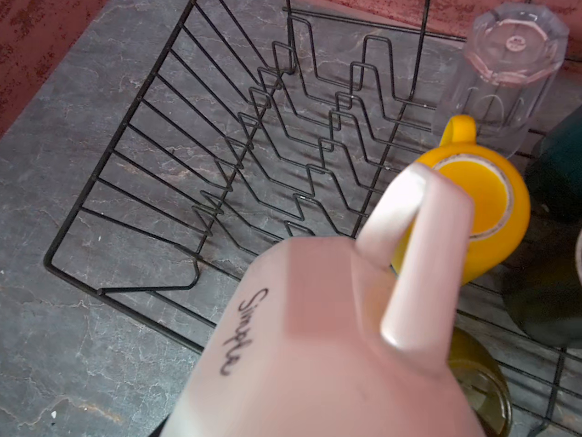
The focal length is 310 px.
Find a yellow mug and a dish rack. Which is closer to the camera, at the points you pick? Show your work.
Yellow mug: at (472, 165), depth ~ 18.8 cm
Dish rack: at (276, 121), depth ~ 37.3 cm
Compare the depths: 18.8 < 37.3
Closer to the camera: yellow mug
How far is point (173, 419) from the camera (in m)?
0.066
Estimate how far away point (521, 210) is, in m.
0.179
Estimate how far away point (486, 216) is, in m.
0.180
